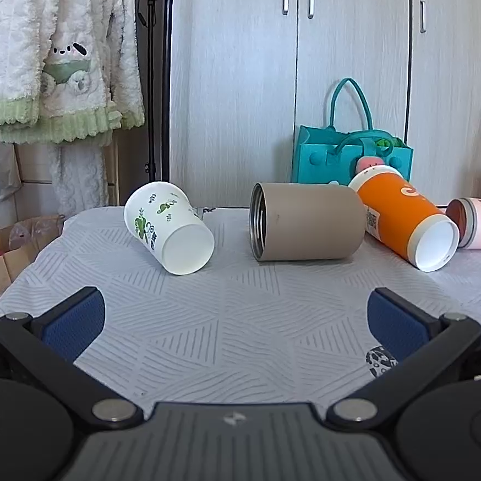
**What's the actual width across the tan tumbler seen at (298,221)? No need to be exact.**
Roughly 72 mm

**Measure the tan tumbler seen at (298,221) for me, longest side. No need to be exact.**
Roughly 116 mm

**Of the two, the teal bag seen at (326,154) and the tan tumbler seen at (298,221), which one is farther back?**
The teal bag

**Can you tell how far the orange paper cup seen at (405,221) is from the camera? No need to be exact.**
Roughly 390 mm

